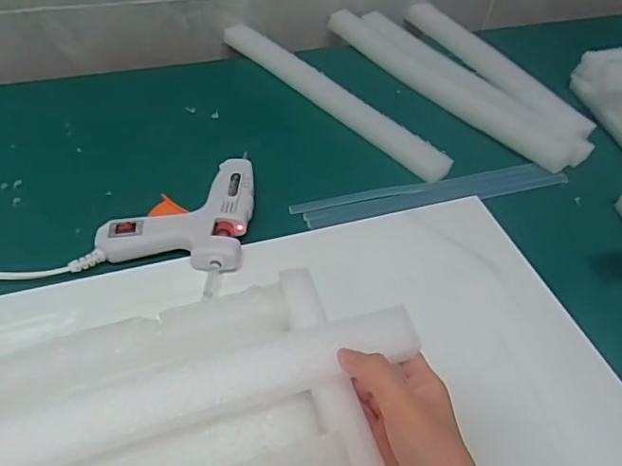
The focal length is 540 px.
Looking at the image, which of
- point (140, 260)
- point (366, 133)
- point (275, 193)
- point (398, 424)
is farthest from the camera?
point (366, 133)

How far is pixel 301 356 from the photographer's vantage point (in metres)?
0.31

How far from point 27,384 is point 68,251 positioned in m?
0.15

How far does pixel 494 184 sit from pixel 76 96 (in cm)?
42.5

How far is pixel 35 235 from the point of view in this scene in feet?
1.42

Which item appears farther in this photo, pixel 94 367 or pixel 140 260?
pixel 140 260

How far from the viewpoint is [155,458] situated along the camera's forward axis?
30.1 centimetres

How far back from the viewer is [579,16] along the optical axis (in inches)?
32.15

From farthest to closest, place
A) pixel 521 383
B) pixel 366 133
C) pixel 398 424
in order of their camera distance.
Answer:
pixel 366 133, pixel 521 383, pixel 398 424

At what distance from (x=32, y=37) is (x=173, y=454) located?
0.49 meters

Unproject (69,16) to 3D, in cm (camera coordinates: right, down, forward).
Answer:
(-26.0, -23.4, 58.4)

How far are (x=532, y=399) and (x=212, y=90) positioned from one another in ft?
1.38

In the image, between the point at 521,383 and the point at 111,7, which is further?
the point at 111,7

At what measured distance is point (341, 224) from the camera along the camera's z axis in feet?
1.52

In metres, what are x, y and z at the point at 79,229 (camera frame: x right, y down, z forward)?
(-0.187, -0.003, 0.437)

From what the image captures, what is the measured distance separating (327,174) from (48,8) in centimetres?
35.2

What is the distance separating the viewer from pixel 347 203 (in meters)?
0.48

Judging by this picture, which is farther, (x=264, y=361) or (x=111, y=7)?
(x=111, y=7)

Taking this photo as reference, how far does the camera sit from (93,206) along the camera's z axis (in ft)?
1.50

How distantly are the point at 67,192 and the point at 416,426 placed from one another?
0.35 meters

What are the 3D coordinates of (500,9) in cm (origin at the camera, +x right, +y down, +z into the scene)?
(27.2, -32.1, 77.8)

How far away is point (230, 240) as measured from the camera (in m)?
0.41

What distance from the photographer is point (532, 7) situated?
2.575 feet
